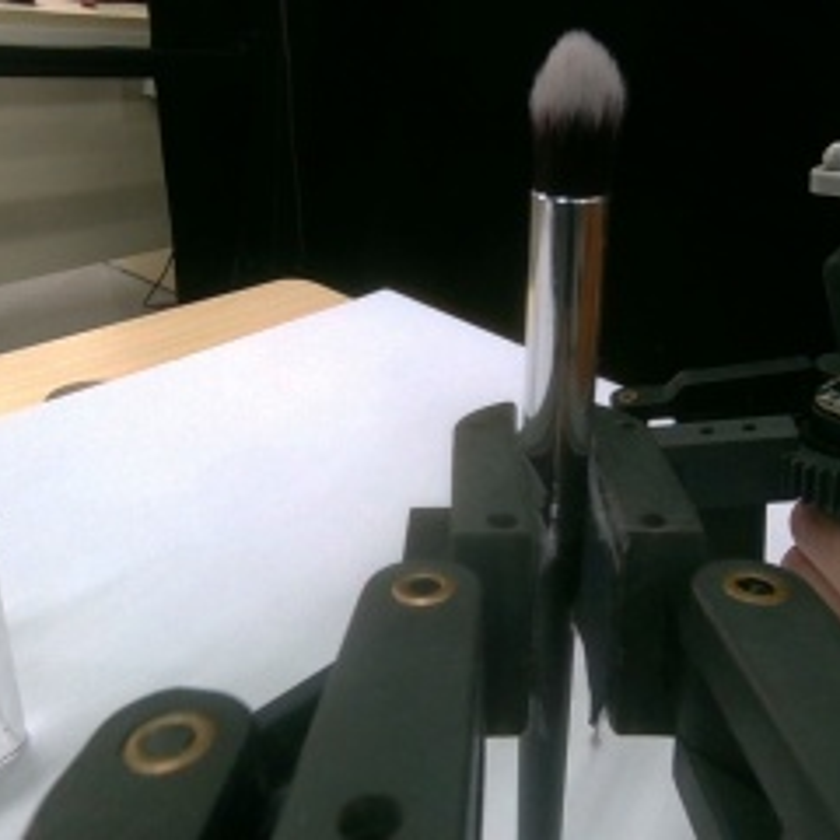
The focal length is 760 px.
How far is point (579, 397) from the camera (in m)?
0.085
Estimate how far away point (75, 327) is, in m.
1.806
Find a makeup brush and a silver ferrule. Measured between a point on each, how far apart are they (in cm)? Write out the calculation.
Makeup brush: at (579, 96), depth ≈ 7.4 cm
Silver ferrule: at (568, 218), depth ≈ 7.8 cm
Gap in the image plane ≈ 1.1 cm
Depth gap = 7.8 - 7.4 = 0.4 cm
Total distance = sqrt(gap in the image plane^2 + depth gap^2) = sqrt(1.1^2 + 0.4^2) = 1.2 cm
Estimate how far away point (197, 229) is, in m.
1.334
